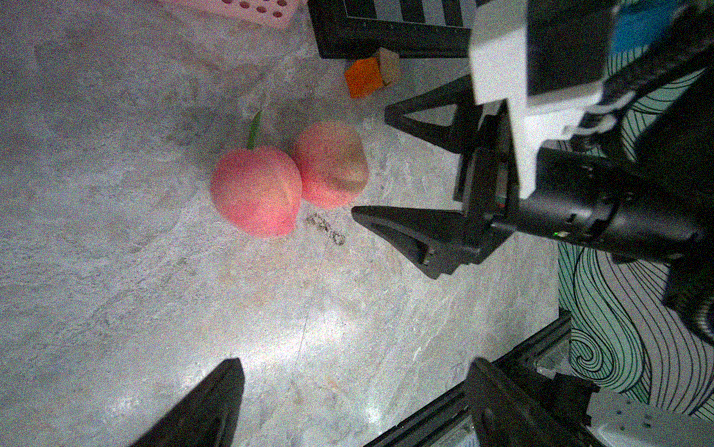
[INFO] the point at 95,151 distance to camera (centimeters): 19.7
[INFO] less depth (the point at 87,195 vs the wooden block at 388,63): point at 87,195
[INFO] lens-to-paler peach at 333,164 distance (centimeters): 23.3
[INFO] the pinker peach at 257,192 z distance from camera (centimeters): 20.5
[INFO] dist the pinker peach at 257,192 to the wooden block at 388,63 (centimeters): 22.1
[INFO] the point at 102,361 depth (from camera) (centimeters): 20.4
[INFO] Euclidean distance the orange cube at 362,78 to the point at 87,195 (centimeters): 27.7
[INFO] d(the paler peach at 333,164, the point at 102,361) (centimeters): 24.7
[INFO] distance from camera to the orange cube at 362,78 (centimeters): 29.1
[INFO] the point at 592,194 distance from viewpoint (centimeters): 15.5
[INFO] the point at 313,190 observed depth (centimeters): 23.9
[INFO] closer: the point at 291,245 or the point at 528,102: point at 528,102
